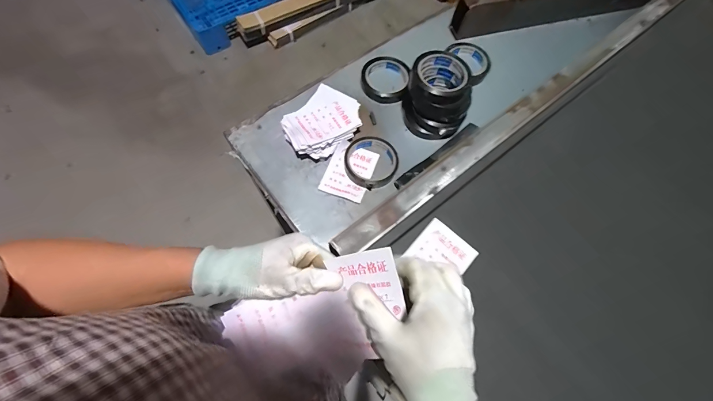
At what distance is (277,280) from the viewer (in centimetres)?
31.8

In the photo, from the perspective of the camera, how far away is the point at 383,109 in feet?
2.036

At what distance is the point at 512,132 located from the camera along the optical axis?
1.714ft

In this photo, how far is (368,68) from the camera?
25.00 inches

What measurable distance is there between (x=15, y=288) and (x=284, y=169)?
0.355 metres

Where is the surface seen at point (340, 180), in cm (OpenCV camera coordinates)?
(-2.7, -3.5, 55.9)

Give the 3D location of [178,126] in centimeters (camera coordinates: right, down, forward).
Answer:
(-91.0, -37.8, 164.3)

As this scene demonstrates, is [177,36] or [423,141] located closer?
[423,141]

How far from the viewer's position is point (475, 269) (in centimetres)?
53.0

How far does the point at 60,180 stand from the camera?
160.6cm

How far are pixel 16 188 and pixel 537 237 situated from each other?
2.194m

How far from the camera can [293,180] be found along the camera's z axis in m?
0.555

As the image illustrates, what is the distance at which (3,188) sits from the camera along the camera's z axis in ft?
5.074

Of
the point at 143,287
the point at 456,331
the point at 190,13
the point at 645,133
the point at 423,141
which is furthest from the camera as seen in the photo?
the point at 190,13

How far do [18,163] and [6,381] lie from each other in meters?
2.041

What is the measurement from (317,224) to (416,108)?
0.271 meters

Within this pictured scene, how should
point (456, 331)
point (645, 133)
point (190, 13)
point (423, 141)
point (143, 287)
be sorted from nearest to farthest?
point (456, 331), point (143, 287), point (645, 133), point (423, 141), point (190, 13)

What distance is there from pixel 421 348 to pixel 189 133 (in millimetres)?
1729

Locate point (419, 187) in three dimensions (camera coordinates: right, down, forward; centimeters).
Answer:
(9.3, -1.9, 47.4)

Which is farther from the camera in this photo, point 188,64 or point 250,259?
point 188,64

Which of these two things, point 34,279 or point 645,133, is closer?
point 34,279

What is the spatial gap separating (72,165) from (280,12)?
130.3 centimetres

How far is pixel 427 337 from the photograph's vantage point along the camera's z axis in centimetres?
26.3
